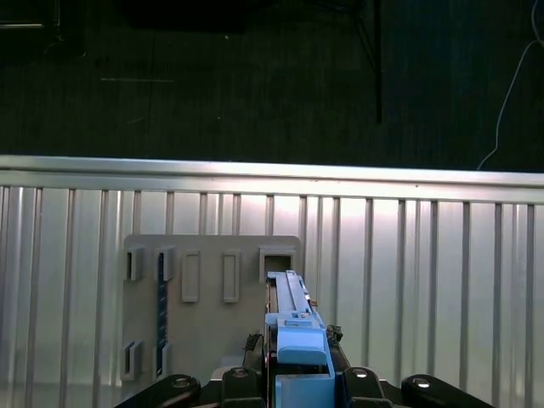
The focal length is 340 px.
range to the spot at pixel column 337, row 18 = 122 centimeters
the spot at pixel column 329, row 127 range from camera = 122 centimeters
far object the spot at pixel column 507, row 206 vs the spot at pixel column 248, row 87 = the spot at pixel column 248, row 87
estimated depth of the spot at pixel column 297, row 161 = 122 centimeters
